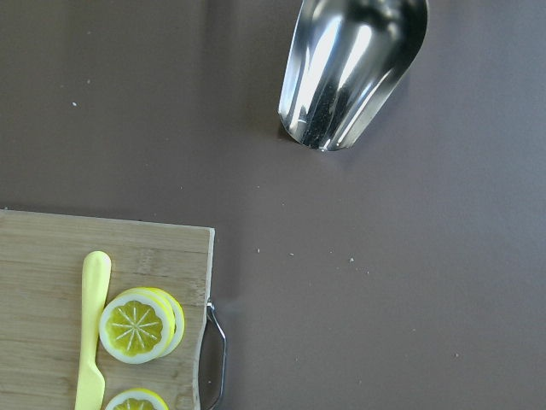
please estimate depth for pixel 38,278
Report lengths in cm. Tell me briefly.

Pixel 38,278 is at a depth of 33.4 cm.

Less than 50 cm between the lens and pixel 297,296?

yes

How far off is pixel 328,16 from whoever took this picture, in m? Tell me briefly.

From the lens, pixel 328,16 is about 0.311 m away.

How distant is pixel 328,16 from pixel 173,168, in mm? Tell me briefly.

Straight-line distance, pixel 173,168 to pixel 328,16: 179 mm.

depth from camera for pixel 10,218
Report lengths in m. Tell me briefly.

Pixel 10,218 lies at roughly 0.334 m from the camera.

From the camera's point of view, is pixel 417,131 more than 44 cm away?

no

